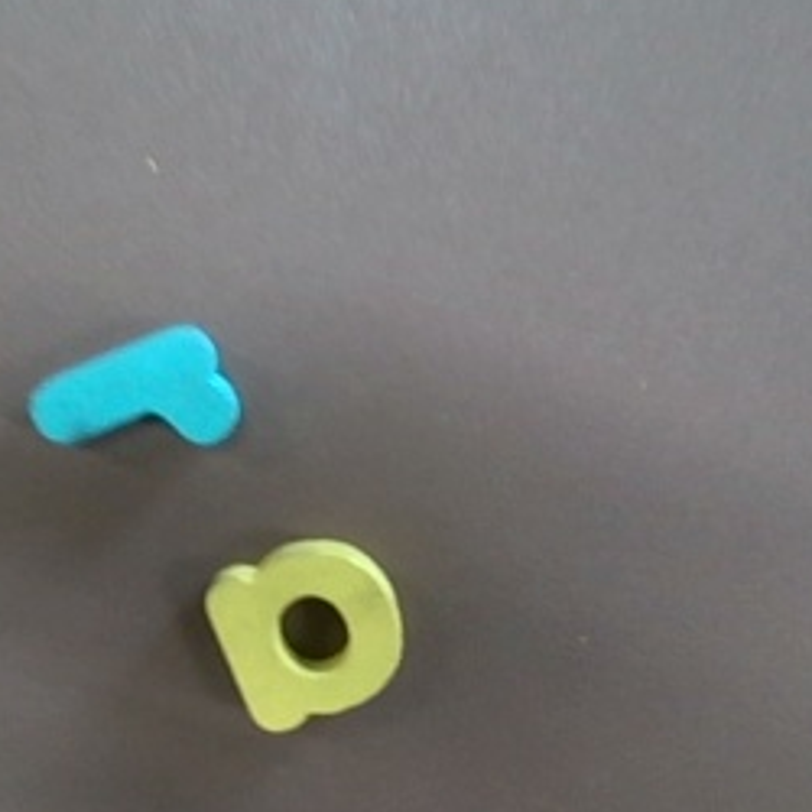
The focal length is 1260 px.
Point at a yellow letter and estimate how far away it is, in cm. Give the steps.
Pixel: (323, 592)
Edge pixels: (229, 661), (395, 596)
Apparent size = √((395 - 229)² + (661 - 596)²) = 178 px
Real size ≈ 2.5 cm
Distance = focal length × real size / apparent size = 1260 × 2.5 / 178 = 17.7 cm
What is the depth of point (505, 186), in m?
0.17
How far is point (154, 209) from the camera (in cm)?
17.0
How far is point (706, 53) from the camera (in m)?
0.17
